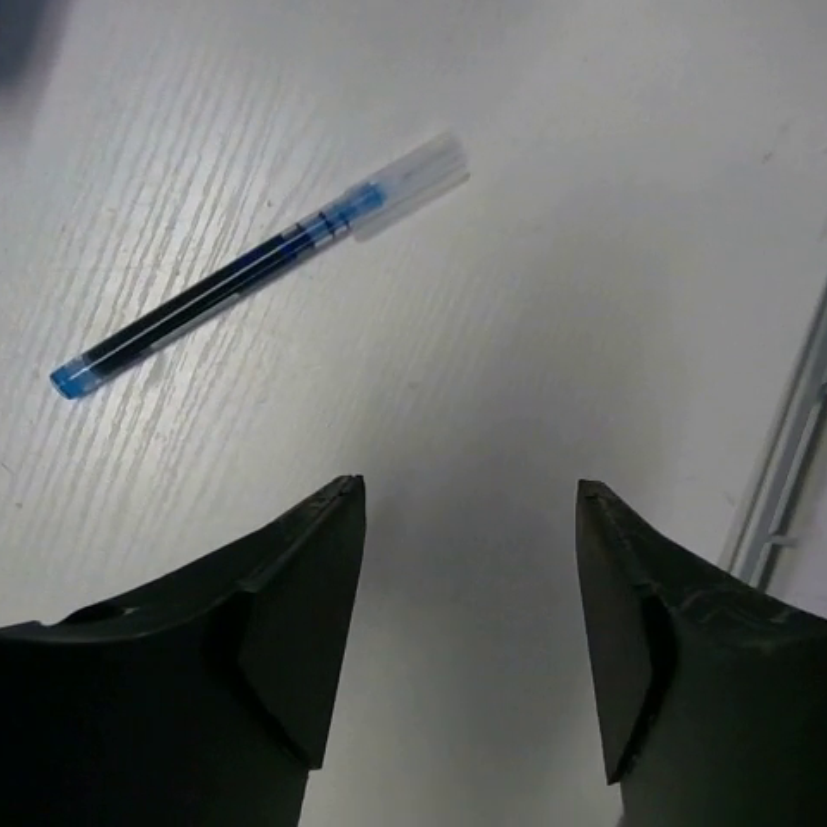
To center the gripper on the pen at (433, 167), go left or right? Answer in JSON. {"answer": "left"}
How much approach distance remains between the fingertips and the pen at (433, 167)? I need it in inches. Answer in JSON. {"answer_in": 5.0}
